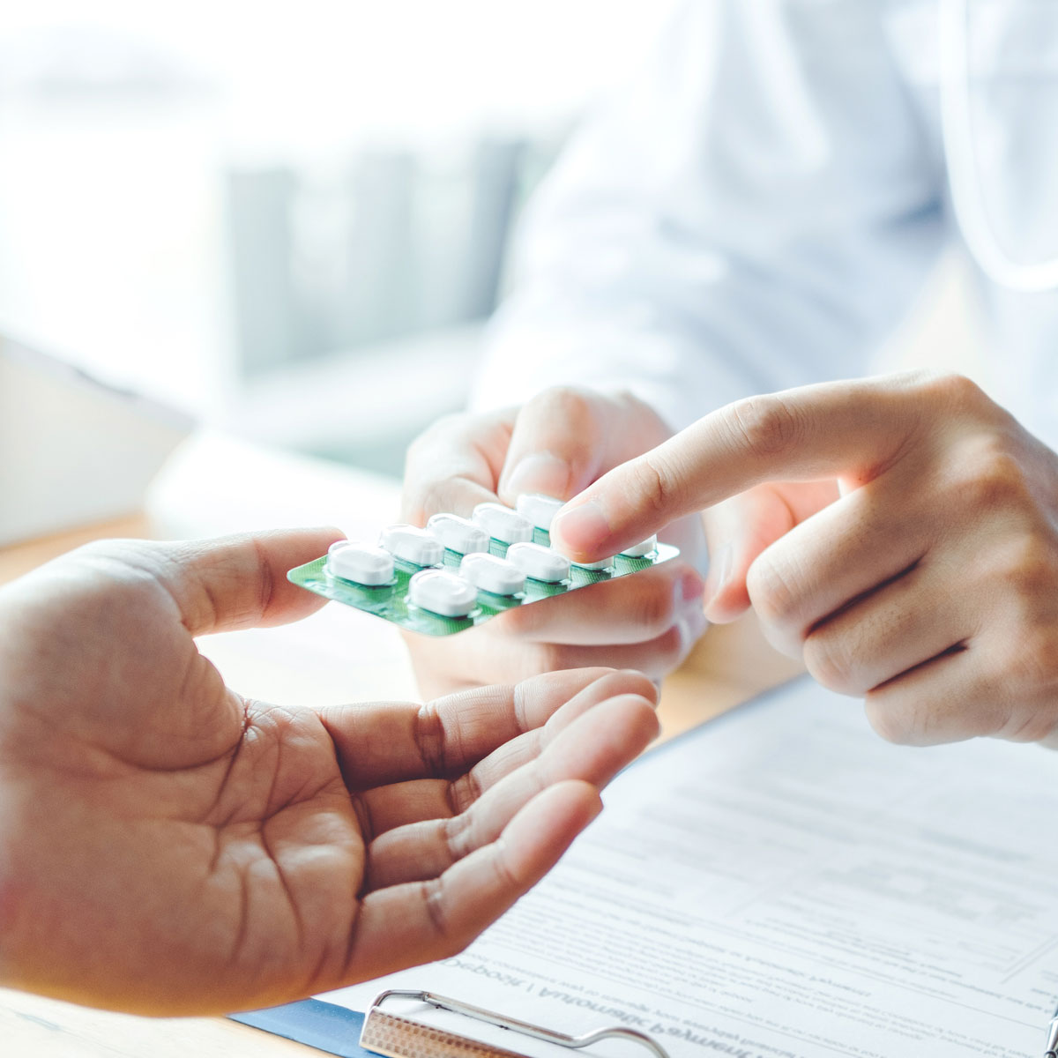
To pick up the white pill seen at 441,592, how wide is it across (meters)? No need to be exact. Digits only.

0.01

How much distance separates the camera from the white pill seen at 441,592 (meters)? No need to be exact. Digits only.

0.41

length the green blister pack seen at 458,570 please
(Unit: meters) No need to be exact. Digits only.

0.09

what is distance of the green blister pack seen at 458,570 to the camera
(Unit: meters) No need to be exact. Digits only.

0.43

